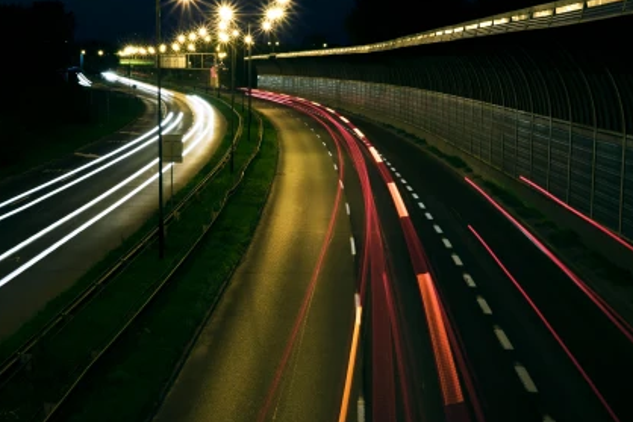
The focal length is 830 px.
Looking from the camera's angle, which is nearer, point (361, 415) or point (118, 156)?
point (361, 415)

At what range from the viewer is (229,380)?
14528 mm

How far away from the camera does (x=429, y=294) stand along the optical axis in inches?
785

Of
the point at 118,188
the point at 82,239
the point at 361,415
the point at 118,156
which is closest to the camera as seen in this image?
the point at 361,415

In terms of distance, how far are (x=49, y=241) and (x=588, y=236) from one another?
16889mm

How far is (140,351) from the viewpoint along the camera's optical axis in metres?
15.7

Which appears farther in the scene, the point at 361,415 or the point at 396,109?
the point at 396,109

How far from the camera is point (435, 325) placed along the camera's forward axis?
688 inches

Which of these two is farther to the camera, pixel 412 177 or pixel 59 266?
pixel 412 177

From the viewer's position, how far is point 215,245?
25.4m

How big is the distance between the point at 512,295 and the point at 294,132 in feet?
157

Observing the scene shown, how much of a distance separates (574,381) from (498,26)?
15.7m

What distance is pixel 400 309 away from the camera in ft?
61.4

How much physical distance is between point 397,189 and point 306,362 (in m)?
22.1

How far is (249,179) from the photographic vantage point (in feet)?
132

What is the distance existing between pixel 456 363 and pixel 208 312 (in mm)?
5915

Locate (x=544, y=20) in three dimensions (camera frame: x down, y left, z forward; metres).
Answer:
(-5.10, -6.07, 22.42)

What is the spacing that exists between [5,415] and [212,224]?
15.1 meters

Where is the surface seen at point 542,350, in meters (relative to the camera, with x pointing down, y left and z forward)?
(2.58, -4.21, 16.01)

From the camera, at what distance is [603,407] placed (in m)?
13.4

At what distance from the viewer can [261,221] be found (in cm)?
3026

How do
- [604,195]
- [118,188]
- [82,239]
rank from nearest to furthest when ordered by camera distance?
[604,195], [82,239], [118,188]

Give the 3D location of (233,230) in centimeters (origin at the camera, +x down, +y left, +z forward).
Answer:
(65, 275, 2771)
